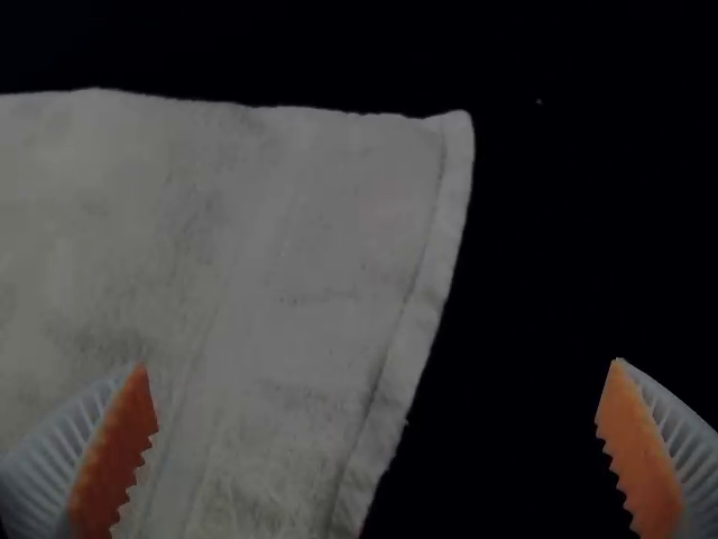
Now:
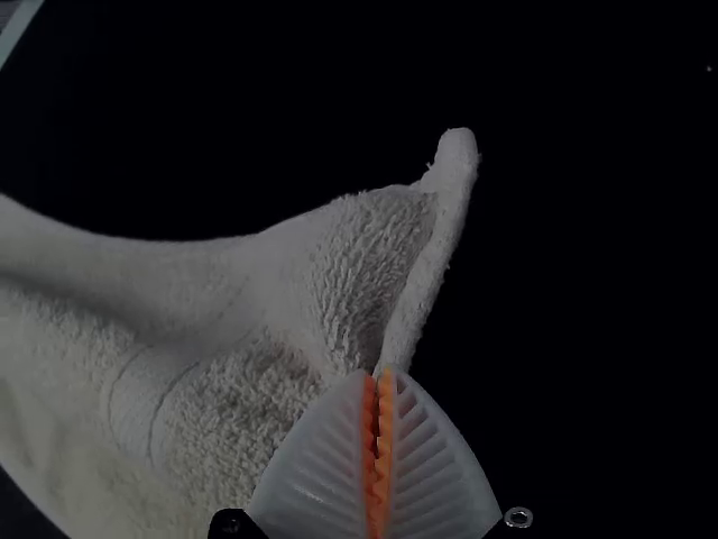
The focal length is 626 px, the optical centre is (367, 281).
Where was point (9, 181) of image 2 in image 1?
out of view
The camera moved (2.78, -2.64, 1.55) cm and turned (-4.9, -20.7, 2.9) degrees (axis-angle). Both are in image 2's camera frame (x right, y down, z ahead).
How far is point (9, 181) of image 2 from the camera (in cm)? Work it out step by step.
Match in image 1: out of view, so can't triangulate
Depth by eye ~ 43.4 cm
